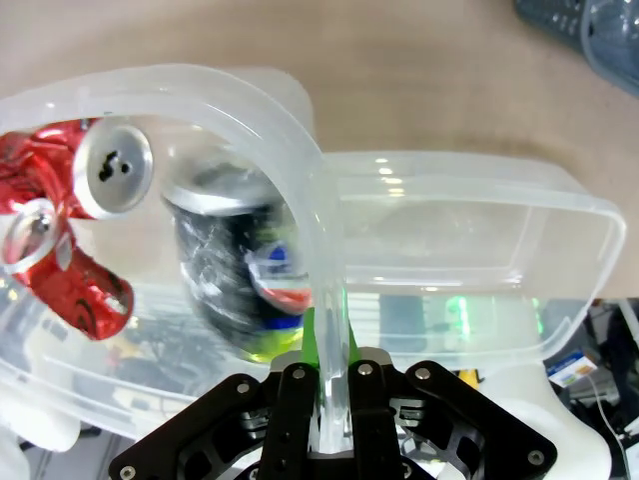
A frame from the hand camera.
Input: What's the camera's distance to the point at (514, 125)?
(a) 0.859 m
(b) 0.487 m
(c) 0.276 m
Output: (c) 0.276 m
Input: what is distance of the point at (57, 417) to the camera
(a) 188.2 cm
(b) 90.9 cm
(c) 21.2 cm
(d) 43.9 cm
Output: (d) 43.9 cm
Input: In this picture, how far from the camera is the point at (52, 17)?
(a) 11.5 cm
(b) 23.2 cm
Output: (b) 23.2 cm
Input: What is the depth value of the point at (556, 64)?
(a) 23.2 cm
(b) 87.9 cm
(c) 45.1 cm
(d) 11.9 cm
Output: (a) 23.2 cm
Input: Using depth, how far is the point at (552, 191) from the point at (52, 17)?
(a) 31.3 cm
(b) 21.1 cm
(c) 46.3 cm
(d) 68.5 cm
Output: (c) 46.3 cm
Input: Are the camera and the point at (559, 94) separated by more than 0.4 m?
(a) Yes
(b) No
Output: (b) No
